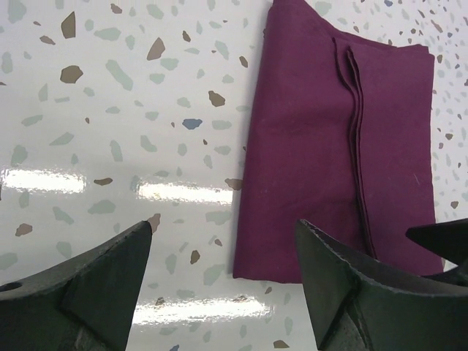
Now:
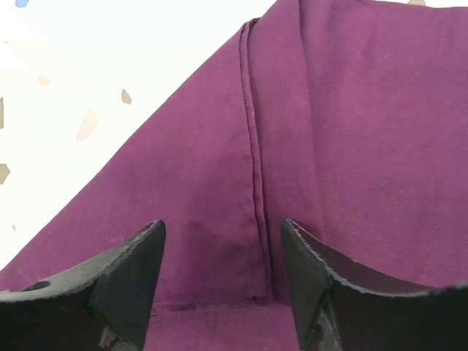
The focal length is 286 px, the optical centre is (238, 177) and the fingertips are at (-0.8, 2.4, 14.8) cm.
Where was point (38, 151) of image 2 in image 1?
[112, 61]
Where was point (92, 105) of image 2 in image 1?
[160, 36]
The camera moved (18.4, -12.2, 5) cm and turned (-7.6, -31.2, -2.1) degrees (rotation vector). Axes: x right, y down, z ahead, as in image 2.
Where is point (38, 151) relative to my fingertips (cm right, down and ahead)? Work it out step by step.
Same point in image 1: (112, 61)
Lens distortion: small
Corrected for the turn = (112, 61) rotated by (7.6, 31.2, 2.1) degrees = (278, 23)
Shift in x = 278 − 38 = 240 px
Pixels from centre = 278 − 238 = 40 px
Depth = (focal length × move right − pixels from centre × move ahead) ÷ shift = (286 × 18.4 − 40 × 5) ÷ 240 = (5262.4 − 200) ÷ 240 = 5062.4 ÷ 240 = 21.1 cm
Right of the camera ≈ -15.0 cm
Down from the camera ≈ -2.0 cm
Offset = (right, down, depth) − fingertips = (-15.0, -2.0, 21.1) − (-0.8, 2.4, 14.8) = (-14.2, -4.4, 6.3) cm
Between the fingers? no
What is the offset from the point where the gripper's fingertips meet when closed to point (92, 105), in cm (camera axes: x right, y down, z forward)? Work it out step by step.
Same point in image 1: (160, 36)
Lens distortion: small
Corrected for the turn = (160, 36) rotated by (7.6, 31.2, 2.1) degrees = (327, -17)
Shift in x = 327 − 92 = 235 px
Pixels from centre = 327 − 238 = 89 px
Depth = (focal length × move right − pixels from centre × move ahead) ÷ shift = (286 × 18.4 − 89 × 5) ÷ 235 = (5262.4 − 445) ÷ 235 = 4817.4 ÷ 235 = 20.5 cm
Right of the camera = (x − centre x) × depth ÷ focal length = (92 − 238) × 20.5 ÷ 286 = -10.5 cm
Down from the camera = (y − centre y) × depth ÷ focal length = (105 − 177) × 20.5 ÷ 286 = -5.2 cm
Offset = (right, down, depth) − fingertips = (-10.5, -5.2, 20.5) − (-0.8, 2.4, 14.8) = (-9.7, -7.6, 5.7) cm
Between the fingers? no
